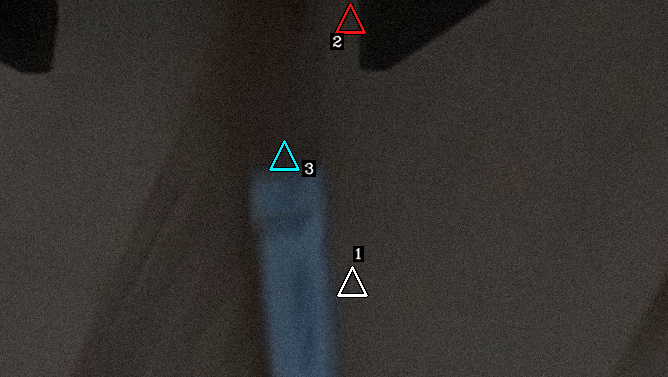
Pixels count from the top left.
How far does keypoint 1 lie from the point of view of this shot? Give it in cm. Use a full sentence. The scene depth at keypoint 1 is 16.7 cm.
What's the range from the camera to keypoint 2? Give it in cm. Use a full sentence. The scene depth at keypoint 2 is 15.4 cm.
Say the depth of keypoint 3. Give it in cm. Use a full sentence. Measured from the camera, keypoint 3 is 15.6 cm away.
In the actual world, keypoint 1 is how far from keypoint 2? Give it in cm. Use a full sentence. From keypoint 1 to keypoint 2 it is 5.3 cm.
